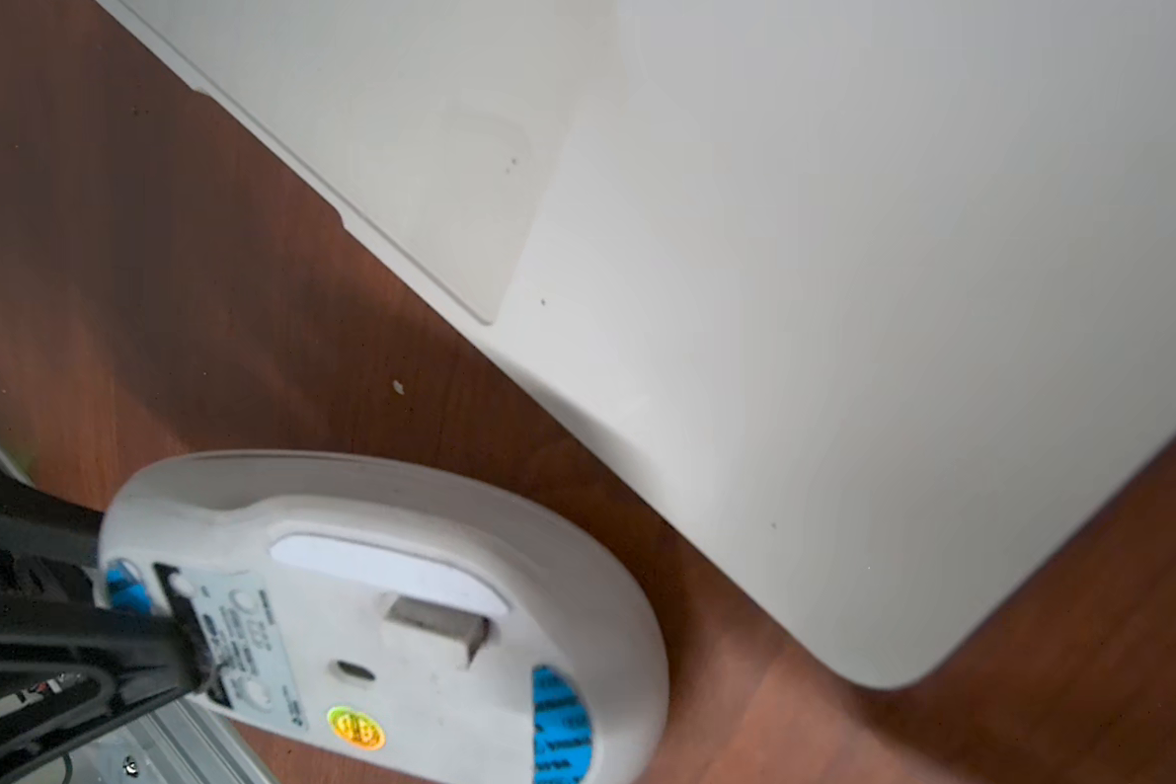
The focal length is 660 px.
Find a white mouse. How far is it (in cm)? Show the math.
Pixel: (430, 632)
Edge pixels: (102, 530), (666, 691)
Span in the image = √((666 − 102)² + (691 − 530)²) = 587 px
True span ≈ 10.2 cm
Depth = focal length × true span / span in the image = 660 × 10.2 / 587 = 11.5 cm
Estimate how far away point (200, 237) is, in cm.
17.8
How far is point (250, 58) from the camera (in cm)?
14.0
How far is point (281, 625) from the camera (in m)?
0.12
